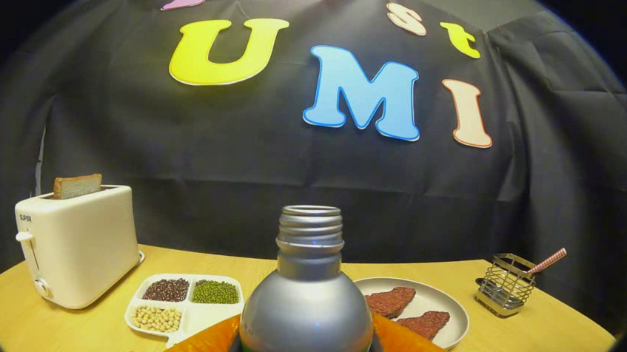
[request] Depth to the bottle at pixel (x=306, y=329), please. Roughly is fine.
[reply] 7 centimeters
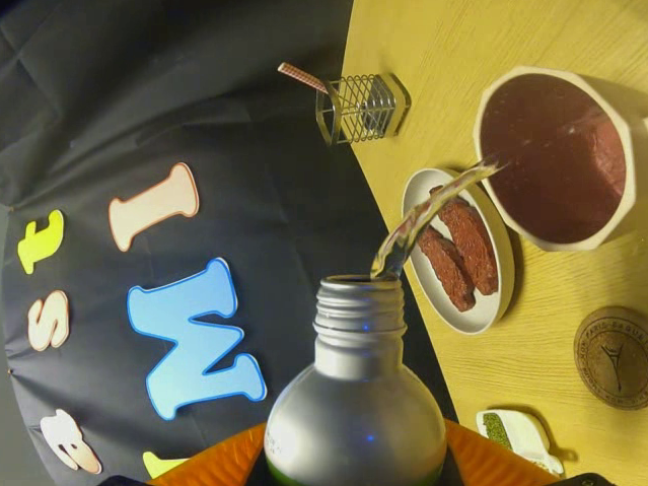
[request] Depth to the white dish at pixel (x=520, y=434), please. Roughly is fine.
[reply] 24 centimeters
